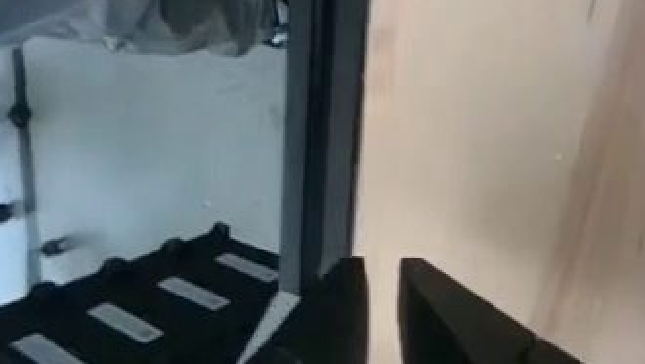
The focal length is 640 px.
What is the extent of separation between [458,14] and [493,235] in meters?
0.04

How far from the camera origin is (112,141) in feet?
5.41

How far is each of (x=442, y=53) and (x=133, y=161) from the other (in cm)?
157.0

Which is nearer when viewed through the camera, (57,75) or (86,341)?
(86,341)

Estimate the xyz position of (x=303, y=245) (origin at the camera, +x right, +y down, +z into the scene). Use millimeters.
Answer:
(-4, 15, 150)

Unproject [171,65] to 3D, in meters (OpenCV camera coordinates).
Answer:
(-0.343, -0.264, 1.452)

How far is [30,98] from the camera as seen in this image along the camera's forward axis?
1.85 m

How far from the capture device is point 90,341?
0.30 meters

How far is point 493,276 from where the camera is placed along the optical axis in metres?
0.12

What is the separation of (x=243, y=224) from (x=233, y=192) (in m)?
0.07

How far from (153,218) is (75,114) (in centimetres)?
38.5

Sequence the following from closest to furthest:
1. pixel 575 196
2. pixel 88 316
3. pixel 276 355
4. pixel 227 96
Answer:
pixel 276 355 → pixel 575 196 → pixel 88 316 → pixel 227 96

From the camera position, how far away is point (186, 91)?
4.713 feet

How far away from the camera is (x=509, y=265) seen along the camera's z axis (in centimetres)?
11.9

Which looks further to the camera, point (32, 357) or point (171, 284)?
point (171, 284)

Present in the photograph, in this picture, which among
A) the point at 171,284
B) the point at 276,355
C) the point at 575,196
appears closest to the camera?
the point at 276,355

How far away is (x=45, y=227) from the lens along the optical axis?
75.91 inches

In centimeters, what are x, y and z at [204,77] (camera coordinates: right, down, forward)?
(-25.7, -22.8, 139.1)

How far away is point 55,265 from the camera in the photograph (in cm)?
193.7

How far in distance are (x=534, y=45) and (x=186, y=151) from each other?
1.42 m

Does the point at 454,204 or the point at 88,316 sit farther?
the point at 88,316

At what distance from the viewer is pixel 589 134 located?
0.10 meters

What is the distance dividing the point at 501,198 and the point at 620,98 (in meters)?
0.03
